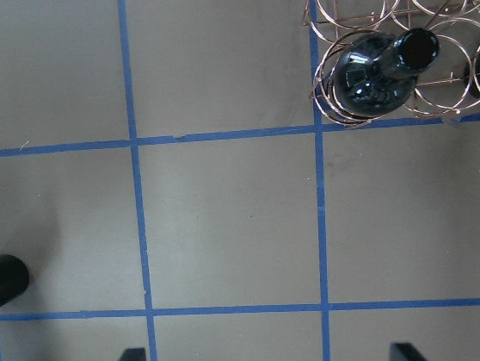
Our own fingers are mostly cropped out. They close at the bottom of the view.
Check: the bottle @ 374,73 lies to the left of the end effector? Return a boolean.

False

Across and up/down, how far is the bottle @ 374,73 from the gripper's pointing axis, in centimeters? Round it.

Right: 10cm, up: 15cm.

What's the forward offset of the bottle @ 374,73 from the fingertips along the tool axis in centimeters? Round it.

17cm.

